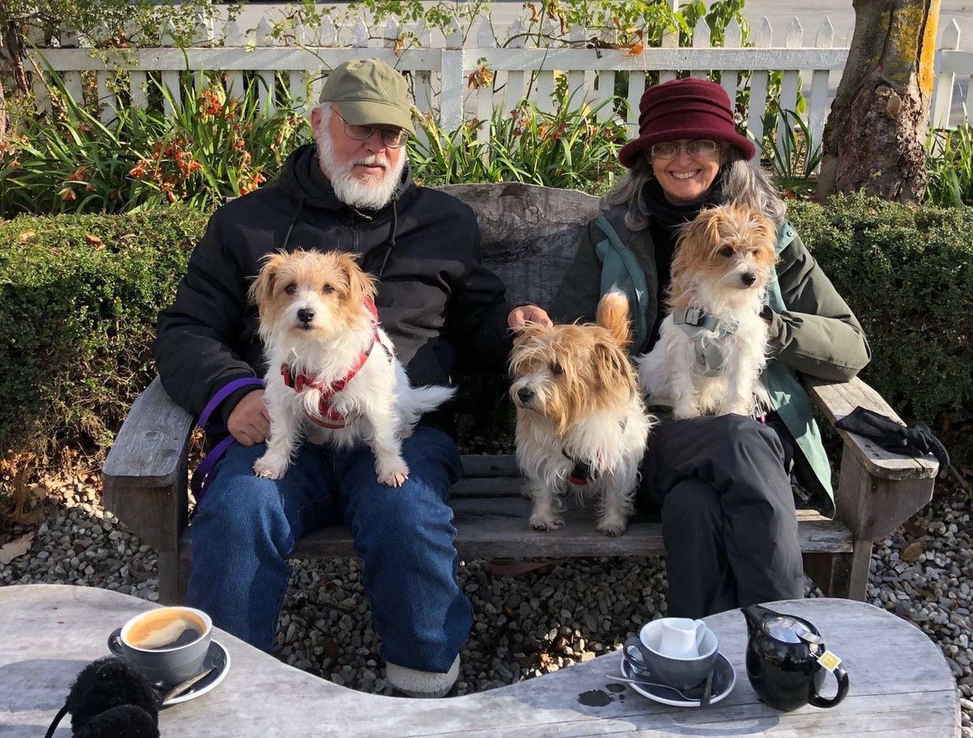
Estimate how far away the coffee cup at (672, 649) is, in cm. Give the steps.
Endpoints: (636, 646), (718, 646)
Physical size ≈ 18.0 cm
Apparent size = 718 − 636 = 82 px
Focal length ≈ 940 px
Depth = focal length × physical size / apparent size = 940 × 18.0 / 82 = 206.3 cm
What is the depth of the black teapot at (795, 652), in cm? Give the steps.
Endpoints: (746, 671), (847, 672)
Physical size ≈ 21.5 cm
Apparent size = √((847 − 746)² + (672 − 671)²) = 101 px
Depth = focal length × physical size / apparent size = 940 × 21.5 / 101 = 200.1 cm
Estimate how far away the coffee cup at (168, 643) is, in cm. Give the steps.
Endpoints: (117, 641), (210, 641)
Physical size ≈ 20.6 cm
Apparent size = 210 − 117 = 93 px
Depth = focal length × physical size / apparent size = 940 × 20.6 / 93 = 208.2 cm
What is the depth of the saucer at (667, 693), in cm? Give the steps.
Endpoints: (609, 678), (735, 671)
Physical size ≈ 28.0 cm
Apparent size = √((735 − 609)² + (678 − 671)²) = 126 px
Depth = focal length × physical size / apparent size = 940 × 28.0 / 126 = 208.9 cm
